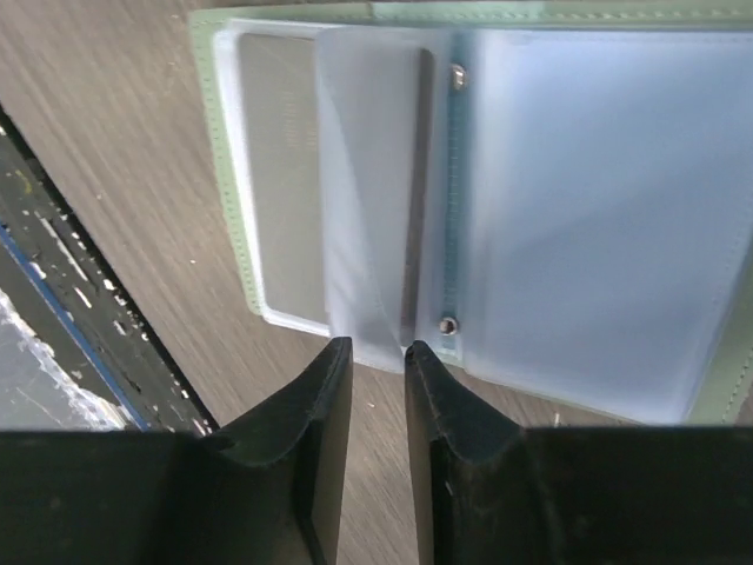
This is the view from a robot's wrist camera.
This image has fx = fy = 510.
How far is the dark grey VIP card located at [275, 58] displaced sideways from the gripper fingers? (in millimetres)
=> 25 millimetres left
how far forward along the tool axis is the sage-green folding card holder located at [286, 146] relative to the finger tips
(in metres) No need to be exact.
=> 0.04 metres
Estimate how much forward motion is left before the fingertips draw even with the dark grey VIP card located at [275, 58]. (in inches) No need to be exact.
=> 2 inches
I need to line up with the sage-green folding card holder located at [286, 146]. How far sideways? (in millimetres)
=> 24 millimetres left
